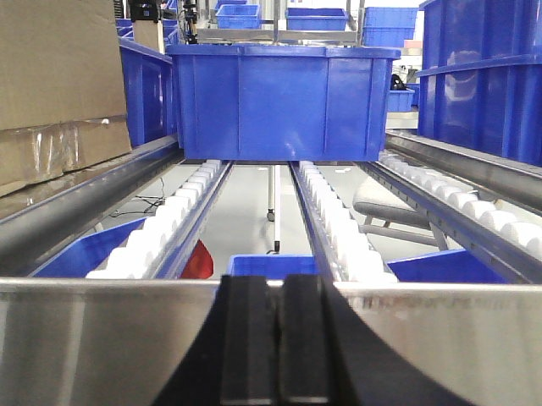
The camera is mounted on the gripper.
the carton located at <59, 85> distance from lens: 16.8 inches
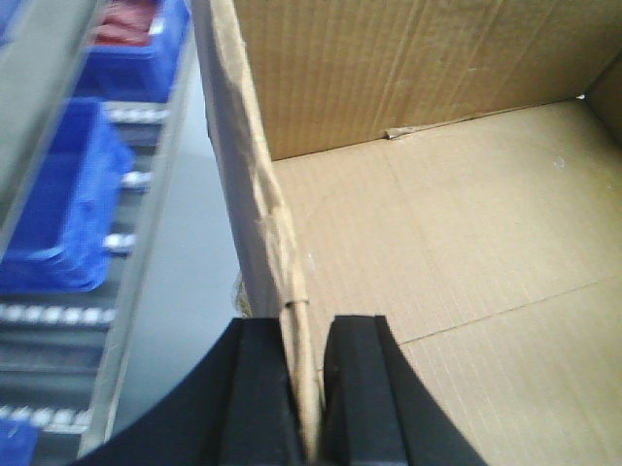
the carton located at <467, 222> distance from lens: 13.1 inches
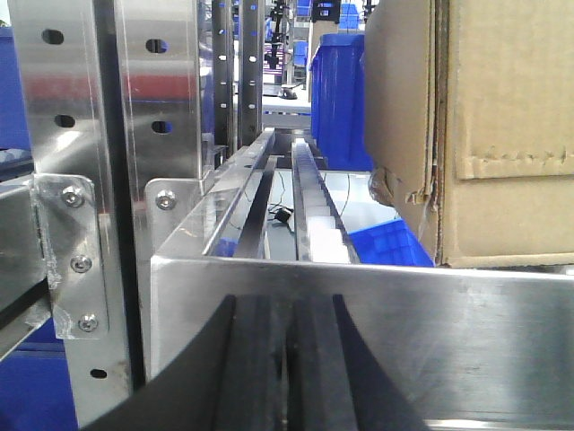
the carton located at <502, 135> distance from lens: 8.7 inches
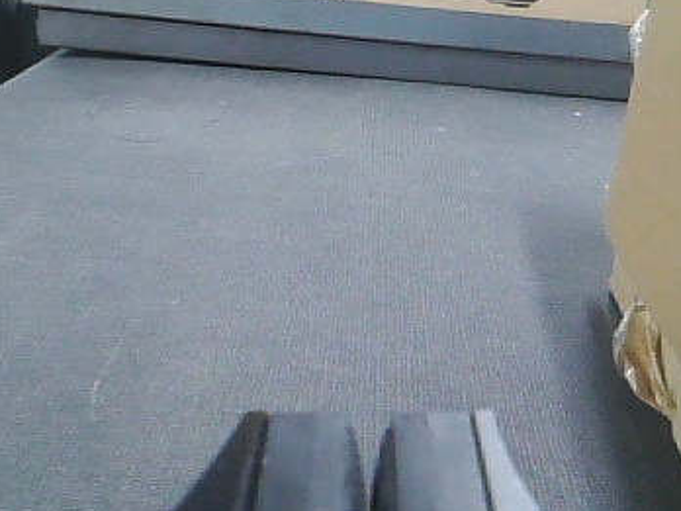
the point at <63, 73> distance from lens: 35.0 inches
